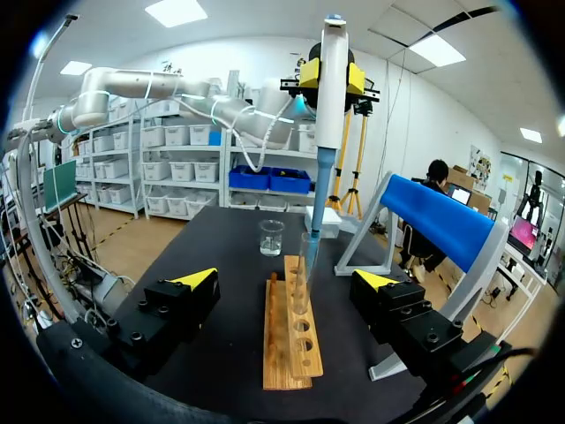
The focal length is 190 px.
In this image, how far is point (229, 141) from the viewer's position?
1778 mm

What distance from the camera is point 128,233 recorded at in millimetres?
1631

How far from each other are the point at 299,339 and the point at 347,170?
245.6cm

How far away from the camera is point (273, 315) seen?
24.7 cm

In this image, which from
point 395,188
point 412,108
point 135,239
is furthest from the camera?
point 412,108

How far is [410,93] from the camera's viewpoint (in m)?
2.018

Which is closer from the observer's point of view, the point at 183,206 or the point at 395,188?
the point at 395,188

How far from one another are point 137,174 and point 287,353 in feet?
9.701

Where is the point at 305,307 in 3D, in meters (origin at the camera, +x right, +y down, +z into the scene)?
(0.027, 0.137, 0.226)

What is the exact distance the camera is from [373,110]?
2.141 m

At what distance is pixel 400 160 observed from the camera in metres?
2.392

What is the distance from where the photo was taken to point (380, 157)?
2366 millimetres

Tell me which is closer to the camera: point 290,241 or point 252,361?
point 252,361

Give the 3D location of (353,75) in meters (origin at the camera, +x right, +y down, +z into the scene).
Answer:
(0.059, -0.116, 0.127)

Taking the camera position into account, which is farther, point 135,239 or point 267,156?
point 267,156

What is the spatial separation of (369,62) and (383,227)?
2490 mm

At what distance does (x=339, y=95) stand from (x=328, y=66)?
0.028m

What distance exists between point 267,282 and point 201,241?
0.860 ft

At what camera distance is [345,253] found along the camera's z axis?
42.9 centimetres

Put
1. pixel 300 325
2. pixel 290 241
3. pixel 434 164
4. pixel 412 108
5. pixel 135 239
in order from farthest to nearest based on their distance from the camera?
pixel 412 108 > pixel 135 239 > pixel 434 164 > pixel 290 241 > pixel 300 325

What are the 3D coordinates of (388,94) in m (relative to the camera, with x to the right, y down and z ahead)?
(1.490, -1.622, 2.045)

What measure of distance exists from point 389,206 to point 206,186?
1.970 metres

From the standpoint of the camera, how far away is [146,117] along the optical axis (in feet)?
5.270
